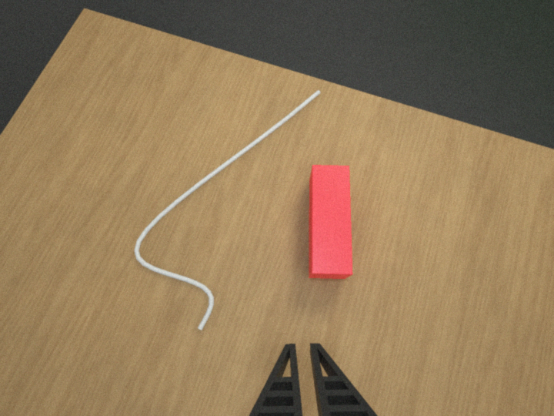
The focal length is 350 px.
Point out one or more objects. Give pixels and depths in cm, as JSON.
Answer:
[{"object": "block", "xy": [330, 223], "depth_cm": 31.5}]

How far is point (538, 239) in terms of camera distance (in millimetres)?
349

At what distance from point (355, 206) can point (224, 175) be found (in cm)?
14.3

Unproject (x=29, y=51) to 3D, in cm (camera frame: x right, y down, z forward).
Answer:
(-111.7, -70.7, 156.9)

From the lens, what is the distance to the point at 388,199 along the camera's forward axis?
1.195ft

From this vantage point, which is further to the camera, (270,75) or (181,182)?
(270,75)

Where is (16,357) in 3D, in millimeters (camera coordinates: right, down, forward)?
(-244, 140, 326)

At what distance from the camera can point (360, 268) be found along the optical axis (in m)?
0.344

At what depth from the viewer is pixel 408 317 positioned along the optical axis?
0.330m

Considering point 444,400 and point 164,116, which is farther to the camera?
point 164,116

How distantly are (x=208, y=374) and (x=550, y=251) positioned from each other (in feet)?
1.160

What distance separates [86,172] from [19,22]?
178.5 cm

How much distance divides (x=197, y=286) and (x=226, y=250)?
45 mm

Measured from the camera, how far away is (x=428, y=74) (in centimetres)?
149.7

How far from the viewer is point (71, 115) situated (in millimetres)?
400

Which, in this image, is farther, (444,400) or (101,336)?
(101,336)

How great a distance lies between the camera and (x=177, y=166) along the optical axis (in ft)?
1.244

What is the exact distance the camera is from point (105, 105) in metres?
0.403
